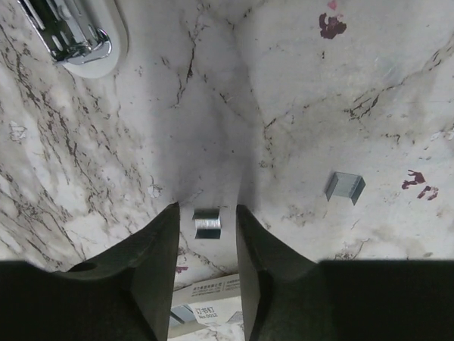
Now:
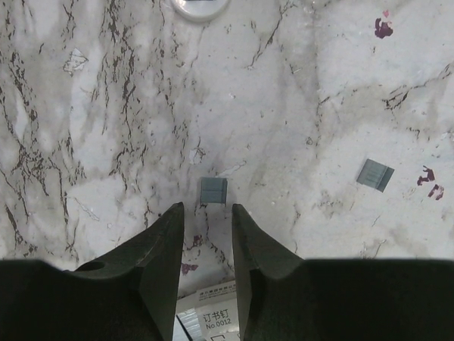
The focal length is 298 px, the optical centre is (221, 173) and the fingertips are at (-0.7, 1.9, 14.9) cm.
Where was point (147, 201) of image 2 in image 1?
[128, 228]
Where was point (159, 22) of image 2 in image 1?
[69, 81]
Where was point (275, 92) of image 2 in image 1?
[211, 124]
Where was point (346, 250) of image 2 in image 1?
[325, 249]
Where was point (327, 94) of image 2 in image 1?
[272, 116]
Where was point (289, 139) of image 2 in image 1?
[240, 165]
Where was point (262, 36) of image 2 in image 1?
[180, 71]
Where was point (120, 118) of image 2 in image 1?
[76, 170]
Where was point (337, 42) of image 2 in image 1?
[271, 57]
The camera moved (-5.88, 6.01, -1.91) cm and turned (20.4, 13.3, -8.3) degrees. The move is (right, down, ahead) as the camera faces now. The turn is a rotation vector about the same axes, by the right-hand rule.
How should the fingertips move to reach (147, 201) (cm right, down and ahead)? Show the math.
Match in image 1: (128, 228)
Lens distortion: small
With the camera's turn undone = (128, 228) rotated by (-20.4, -13.3, 8.3) degrees = (4, 341)
Shift in x = 4 − 147 = -143 px
Pixels from centre = 4 − 221 = -217 px
Depth = (focal length × move right − pixels from centre × move ahead) ÷ shift = (298 × (-5.88) − (-217) × (-1.91)) ÷ (-143) = (-1752.24 − 414.47) ÷ (-143) = -2166.71 ÷ (-143) = 15.2 cm
Right of the camera = (x − centre x) × depth ÷ focal length = (147 − 221) × 15.2 ÷ 298 = -3.8 cm
Down from the camera = (y − centre y) × depth ÷ focal length = (201 − 173) × 15.2 ÷ 298 = 1.4 cm
Offset = (right, down, depth) − fingertips = (-3.8, 1.4, 15.2) − (-0.7, 1.9, 14.9) = (-3.1, -0.5, 0.3) cm
Between the fingers? maybe
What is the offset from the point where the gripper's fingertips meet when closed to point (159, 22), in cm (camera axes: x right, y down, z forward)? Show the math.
Match in image 1: (69, 81)
Lens distortion: small
With the camera's turn undone = (69, 81) rotated by (-20.4, -13.3, 8.3) degrees = (-9, 157)
Shift in x = -9 − 159 = -168 px
Pixels from centre = -9 − 221 = -230 px
Depth = (focal length × move right − pixels from centre × move ahead) ÷ shift = (298 × (-5.88) − (-230) × (-1.91)) ÷ (-168) = (-1752.24 − 439.3) ÷ (-168) = -2191.54 ÷ (-168) = 13.0 cm
Right of the camera = (x − centre x) × depth ÷ focal length = (159 − 221) × 13.0 ÷ 298 = -2.7 cm
Down from the camera = (y − centre y) × depth ÷ focal length = (22 − 173) × 13.0 ÷ 298 = -6.6 cm
Offset = (right, down, depth) − fingertips = (-2.7, -6.6, 13.0) − (-0.7, 1.9, 14.9) = (-2.0, -8.5, -1.9) cm
Between the fingers? no
